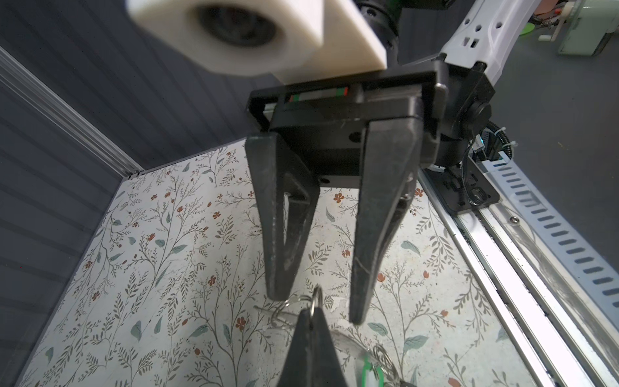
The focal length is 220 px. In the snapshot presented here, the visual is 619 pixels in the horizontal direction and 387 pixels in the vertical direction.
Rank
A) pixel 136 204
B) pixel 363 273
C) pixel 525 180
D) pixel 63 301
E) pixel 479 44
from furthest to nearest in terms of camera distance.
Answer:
pixel 136 204
pixel 63 301
pixel 525 180
pixel 479 44
pixel 363 273

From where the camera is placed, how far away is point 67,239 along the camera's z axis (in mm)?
501

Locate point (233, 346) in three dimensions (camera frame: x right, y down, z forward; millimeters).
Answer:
(-104, 196, 302)

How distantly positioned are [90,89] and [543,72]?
968mm

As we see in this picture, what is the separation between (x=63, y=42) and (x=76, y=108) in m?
0.15

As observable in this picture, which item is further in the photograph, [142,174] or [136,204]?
[142,174]

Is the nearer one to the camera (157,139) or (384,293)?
(384,293)

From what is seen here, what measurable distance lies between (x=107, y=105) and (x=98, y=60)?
10.5cm

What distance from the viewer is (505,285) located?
0.26m

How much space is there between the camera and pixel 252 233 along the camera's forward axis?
1.319 feet

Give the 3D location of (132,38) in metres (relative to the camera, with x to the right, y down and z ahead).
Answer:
(-0.366, -0.300, 0.460)

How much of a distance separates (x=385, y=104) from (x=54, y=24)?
0.68 metres

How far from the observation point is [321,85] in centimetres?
11.0

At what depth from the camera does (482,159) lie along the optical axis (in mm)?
363

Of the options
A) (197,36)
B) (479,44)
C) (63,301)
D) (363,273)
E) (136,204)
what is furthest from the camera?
(136,204)

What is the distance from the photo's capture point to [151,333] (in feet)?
1.13

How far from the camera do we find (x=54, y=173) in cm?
50.8

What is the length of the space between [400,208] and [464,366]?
0.740 ft

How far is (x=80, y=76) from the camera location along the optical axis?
499 millimetres

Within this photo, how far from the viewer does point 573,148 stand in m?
0.33

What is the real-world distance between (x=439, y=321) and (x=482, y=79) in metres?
0.26

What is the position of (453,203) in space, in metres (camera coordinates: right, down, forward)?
(0.210, 0.014, 0.323)

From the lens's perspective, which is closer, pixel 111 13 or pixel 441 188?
pixel 441 188
